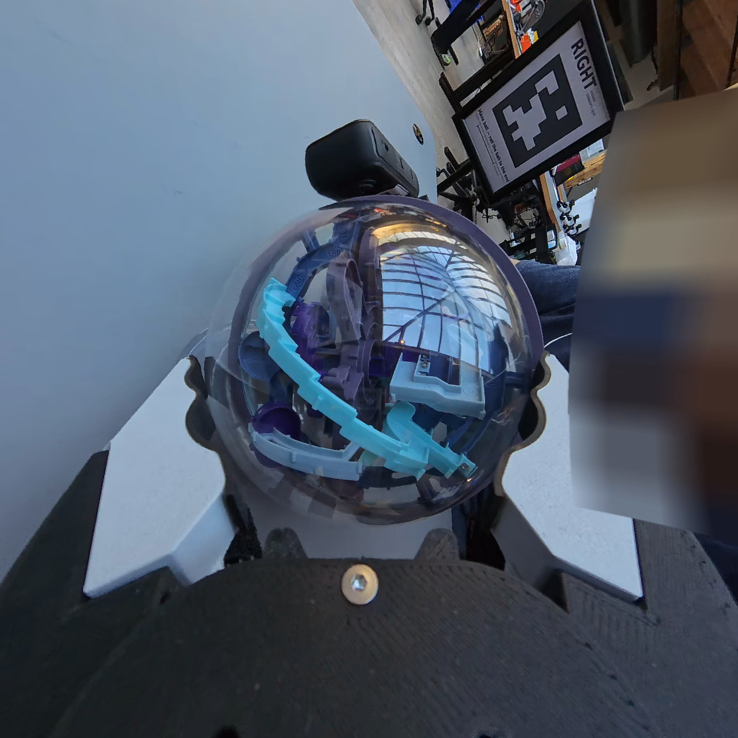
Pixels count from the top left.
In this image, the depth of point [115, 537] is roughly six centimetres.
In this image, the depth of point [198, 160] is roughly twenty-two centimetres.
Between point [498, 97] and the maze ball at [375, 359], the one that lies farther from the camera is point [498, 97].
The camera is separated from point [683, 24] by four hundred eighty-eight centimetres.
